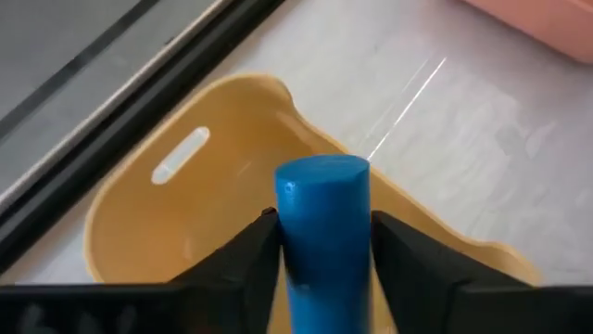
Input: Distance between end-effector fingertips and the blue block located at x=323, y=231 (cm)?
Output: 2.6 centimeters
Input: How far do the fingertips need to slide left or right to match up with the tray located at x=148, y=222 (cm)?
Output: 7.4 centimeters left
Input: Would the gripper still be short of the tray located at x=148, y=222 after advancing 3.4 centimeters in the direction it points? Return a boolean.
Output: false
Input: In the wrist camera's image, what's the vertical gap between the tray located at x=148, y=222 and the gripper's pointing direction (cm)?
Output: 1.0 centimeters down
